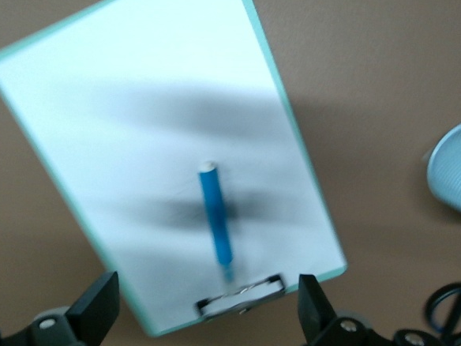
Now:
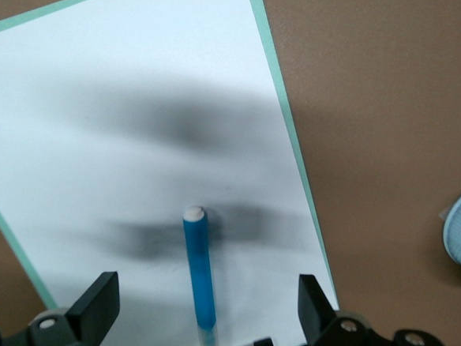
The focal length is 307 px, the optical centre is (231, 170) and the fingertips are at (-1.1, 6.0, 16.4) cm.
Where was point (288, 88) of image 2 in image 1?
[286, 84]
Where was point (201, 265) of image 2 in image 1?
[218, 217]
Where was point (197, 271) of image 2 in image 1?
[215, 224]
